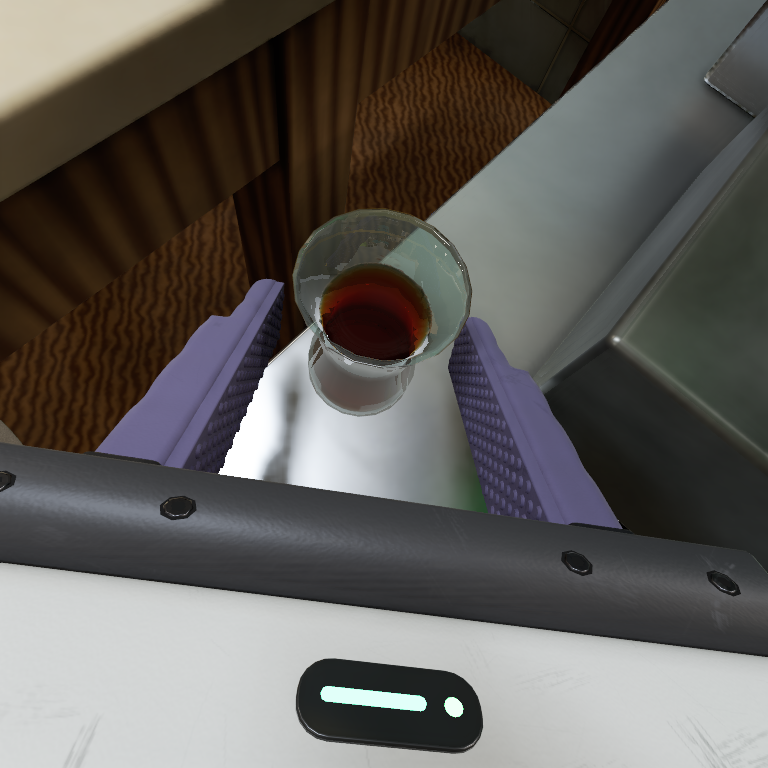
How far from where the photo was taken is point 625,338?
159mm

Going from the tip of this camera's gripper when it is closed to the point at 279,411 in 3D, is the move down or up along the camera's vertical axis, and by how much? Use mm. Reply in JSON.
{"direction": "down", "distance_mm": 36}

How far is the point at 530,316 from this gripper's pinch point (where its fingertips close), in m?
0.105

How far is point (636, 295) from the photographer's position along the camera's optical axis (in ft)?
0.560

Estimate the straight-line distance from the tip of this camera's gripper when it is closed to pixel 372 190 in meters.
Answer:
0.865

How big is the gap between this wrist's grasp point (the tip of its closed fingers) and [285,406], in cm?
5.8

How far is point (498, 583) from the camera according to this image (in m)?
0.070

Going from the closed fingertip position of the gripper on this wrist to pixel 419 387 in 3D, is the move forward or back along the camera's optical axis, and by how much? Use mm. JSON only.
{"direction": "forward", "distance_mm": 39}

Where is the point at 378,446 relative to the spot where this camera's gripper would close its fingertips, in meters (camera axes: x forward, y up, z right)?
(0.026, -0.052, 0.003)

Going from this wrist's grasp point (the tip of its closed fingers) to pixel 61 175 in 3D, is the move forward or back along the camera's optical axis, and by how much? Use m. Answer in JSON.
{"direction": "forward", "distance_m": 0.021}

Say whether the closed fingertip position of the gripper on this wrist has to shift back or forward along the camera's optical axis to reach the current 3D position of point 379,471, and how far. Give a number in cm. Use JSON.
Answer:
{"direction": "forward", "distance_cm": 2.2}

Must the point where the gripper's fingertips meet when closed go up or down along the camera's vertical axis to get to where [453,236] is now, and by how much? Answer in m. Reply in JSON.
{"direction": "up", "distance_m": 0.058}

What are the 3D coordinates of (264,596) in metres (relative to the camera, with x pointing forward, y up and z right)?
(0.061, -0.026, -0.014)

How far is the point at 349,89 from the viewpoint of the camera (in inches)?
13.35

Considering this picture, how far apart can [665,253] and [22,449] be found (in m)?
0.201

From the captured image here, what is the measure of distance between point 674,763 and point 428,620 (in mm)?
28

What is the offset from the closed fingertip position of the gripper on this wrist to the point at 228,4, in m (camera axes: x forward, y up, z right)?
(0.004, 0.134, -0.059)

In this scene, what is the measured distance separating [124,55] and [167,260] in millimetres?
746

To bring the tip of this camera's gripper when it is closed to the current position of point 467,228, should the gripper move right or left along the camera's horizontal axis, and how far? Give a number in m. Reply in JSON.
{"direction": "right", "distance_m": 0.052}

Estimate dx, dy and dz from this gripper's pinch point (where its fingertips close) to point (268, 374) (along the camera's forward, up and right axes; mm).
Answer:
(29, -19, -48)
